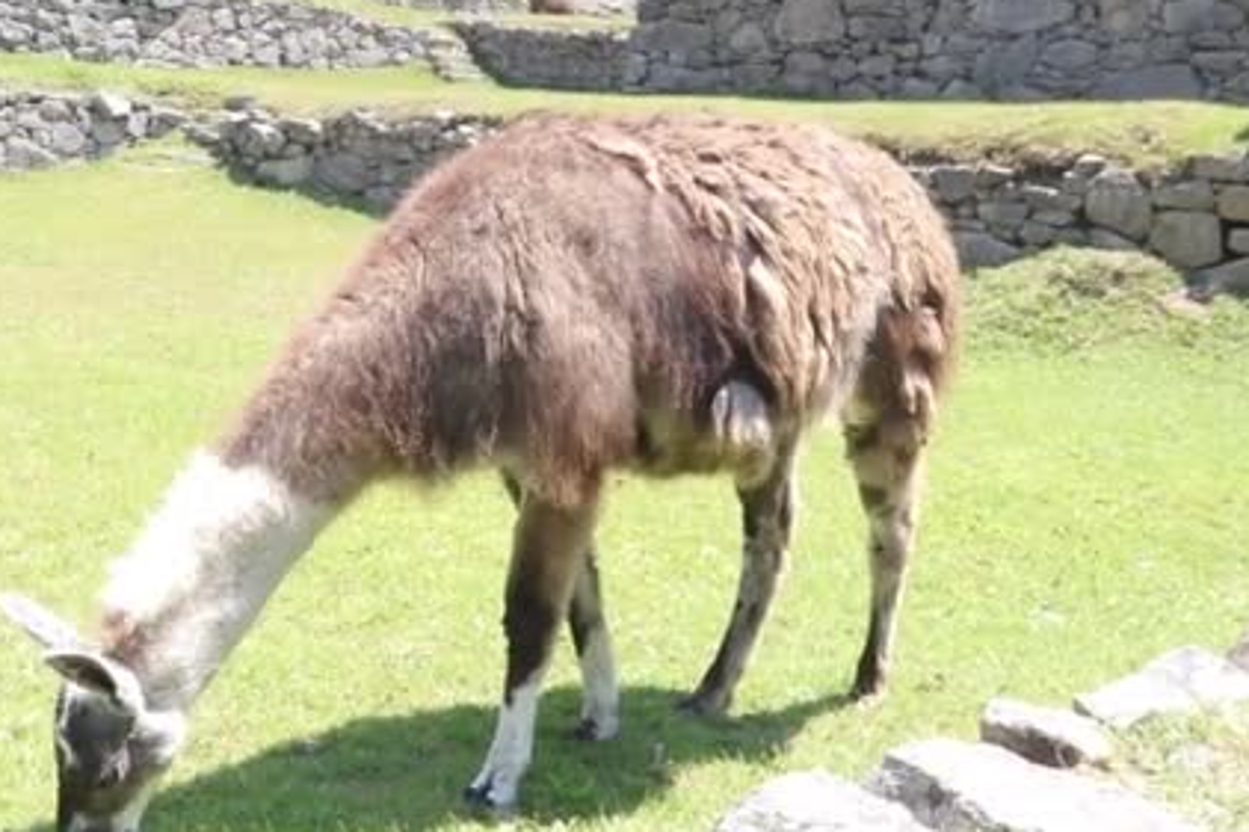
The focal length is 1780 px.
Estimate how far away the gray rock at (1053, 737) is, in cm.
489.1
